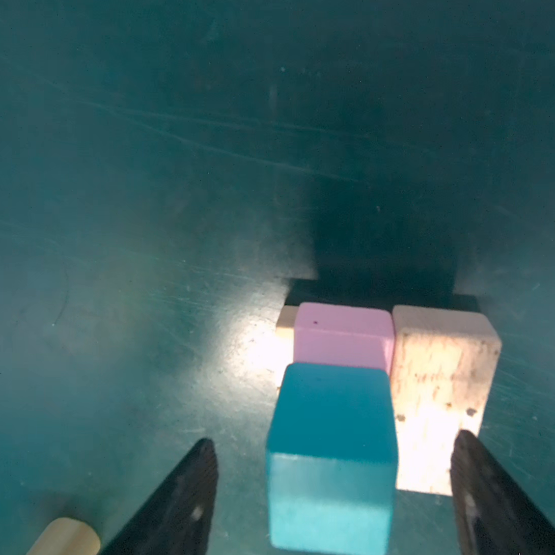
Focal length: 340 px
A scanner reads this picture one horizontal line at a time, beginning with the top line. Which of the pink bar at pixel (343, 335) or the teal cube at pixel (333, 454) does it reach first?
the pink bar

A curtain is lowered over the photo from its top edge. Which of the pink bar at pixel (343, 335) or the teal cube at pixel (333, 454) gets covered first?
the pink bar

